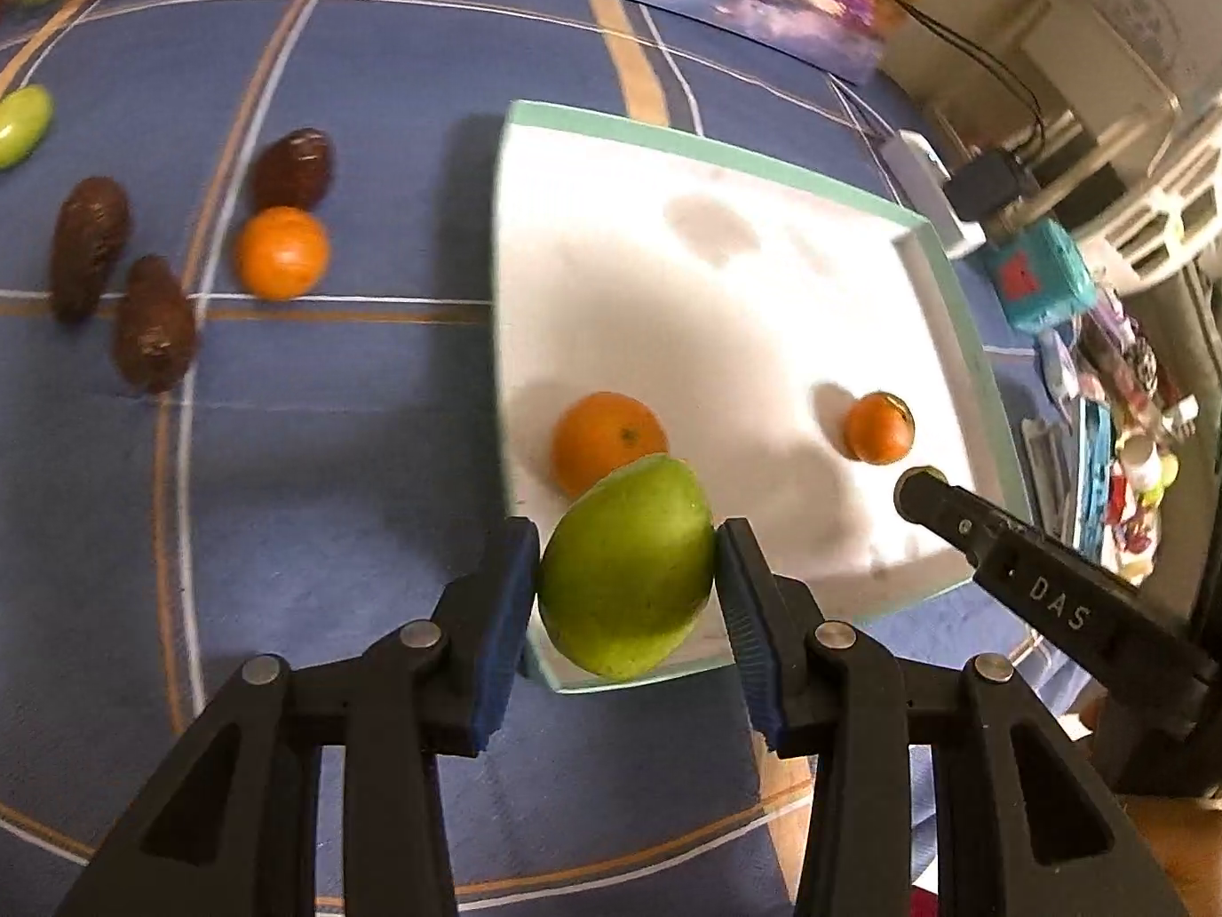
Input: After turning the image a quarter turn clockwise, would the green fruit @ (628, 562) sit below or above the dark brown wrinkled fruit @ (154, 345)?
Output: Below.
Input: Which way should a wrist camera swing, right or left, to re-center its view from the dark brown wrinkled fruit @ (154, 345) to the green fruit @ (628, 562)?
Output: Right.
